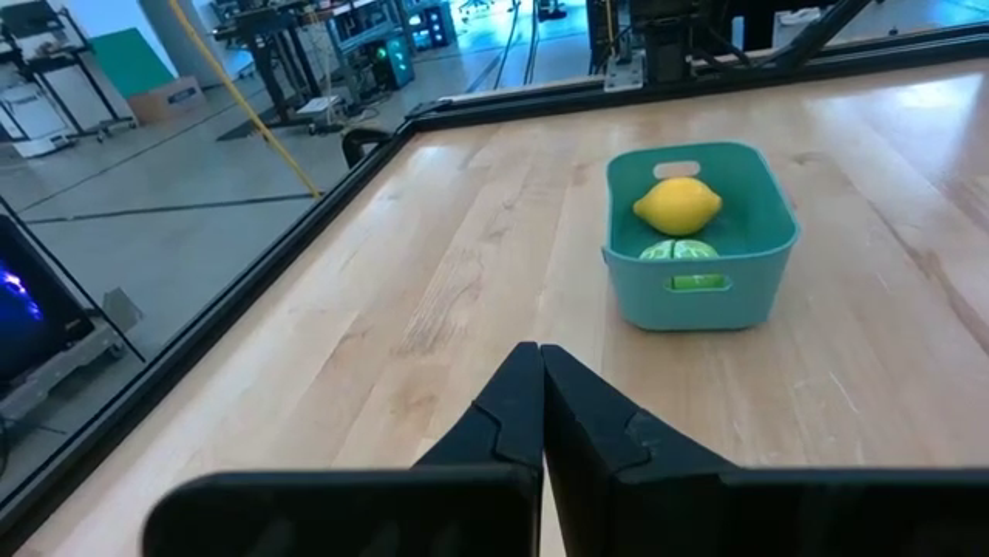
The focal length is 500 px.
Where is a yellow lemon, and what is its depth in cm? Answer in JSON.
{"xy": [677, 208], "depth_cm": 35.3}
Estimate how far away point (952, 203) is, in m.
0.348
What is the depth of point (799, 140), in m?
0.474
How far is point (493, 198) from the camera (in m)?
0.503
